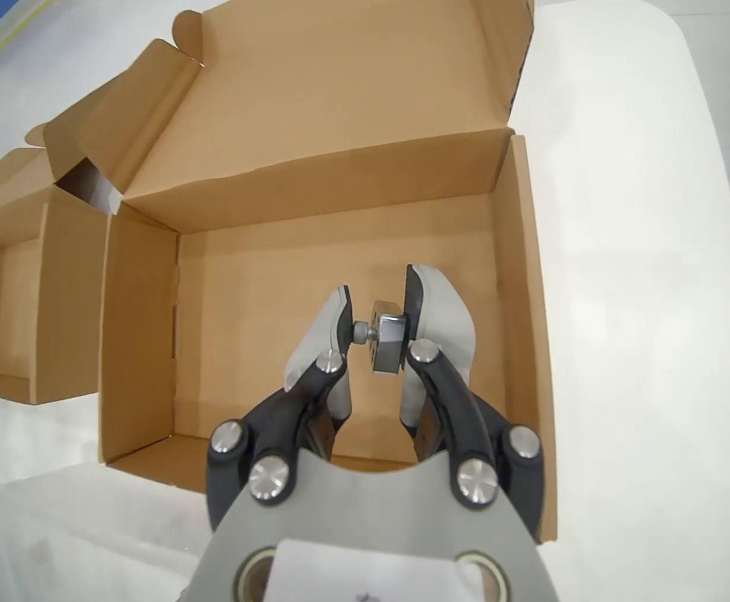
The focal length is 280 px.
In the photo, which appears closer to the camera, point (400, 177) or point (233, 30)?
point (400, 177)

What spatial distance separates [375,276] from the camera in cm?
22.8

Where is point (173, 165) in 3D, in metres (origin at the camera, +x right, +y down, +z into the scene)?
(-0.156, -0.111, 0.218)

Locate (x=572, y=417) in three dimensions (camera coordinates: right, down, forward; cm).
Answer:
(14.3, 8.0, 19.0)

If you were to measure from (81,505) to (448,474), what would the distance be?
492mm

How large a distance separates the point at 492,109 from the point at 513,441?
0.165 m

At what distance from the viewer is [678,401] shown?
0.174m

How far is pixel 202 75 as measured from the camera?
10.88 inches

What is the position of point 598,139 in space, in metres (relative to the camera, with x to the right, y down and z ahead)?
(0.173, -0.119, 0.192)

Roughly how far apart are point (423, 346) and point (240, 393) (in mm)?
219

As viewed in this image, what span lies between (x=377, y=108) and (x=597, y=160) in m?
0.164

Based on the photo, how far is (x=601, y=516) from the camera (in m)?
0.184

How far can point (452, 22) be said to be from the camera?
0.622 ft

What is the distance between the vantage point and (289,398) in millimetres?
80

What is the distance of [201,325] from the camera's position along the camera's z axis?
0.270 meters

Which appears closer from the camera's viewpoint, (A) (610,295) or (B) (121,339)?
(A) (610,295)

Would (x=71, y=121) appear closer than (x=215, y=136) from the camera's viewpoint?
No

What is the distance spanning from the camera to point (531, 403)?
14.1cm

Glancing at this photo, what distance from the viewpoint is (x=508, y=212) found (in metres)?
0.169

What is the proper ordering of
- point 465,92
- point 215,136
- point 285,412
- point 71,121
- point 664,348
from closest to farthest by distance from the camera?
point 285,412 < point 465,92 < point 664,348 < point 215,136 < point 71,121

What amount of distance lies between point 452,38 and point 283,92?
0.130 meters

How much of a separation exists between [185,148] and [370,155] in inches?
6.60

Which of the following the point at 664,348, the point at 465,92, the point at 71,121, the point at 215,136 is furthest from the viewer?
the point at 71,121
